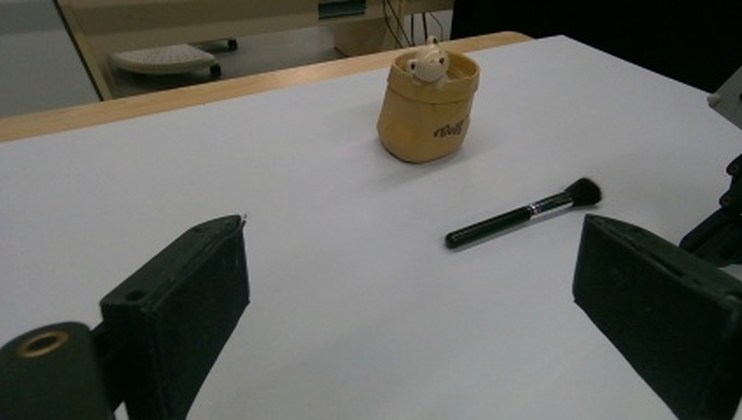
Operator: Can I get the width of the cup? Use centimetres.
Robot: Roughly 7.5 cm.
Operator: Straight-line distance, the brush at (x=515, y=216) to the cup at (x=429, y=109)? Use centimetres.
Robot: Roughly 10.9 cm.
